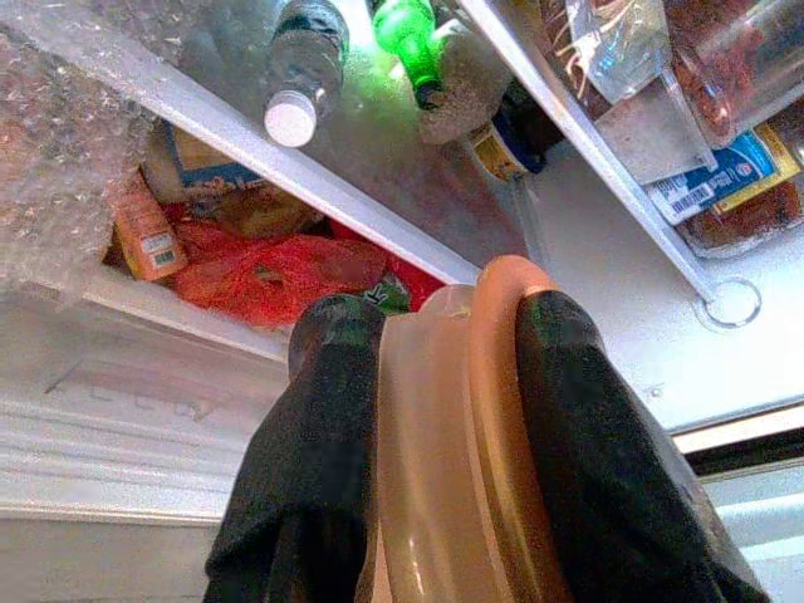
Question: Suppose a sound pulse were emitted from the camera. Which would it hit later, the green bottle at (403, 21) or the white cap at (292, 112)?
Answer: the green bottle

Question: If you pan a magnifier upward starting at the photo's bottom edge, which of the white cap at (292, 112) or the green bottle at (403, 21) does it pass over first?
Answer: the white cap

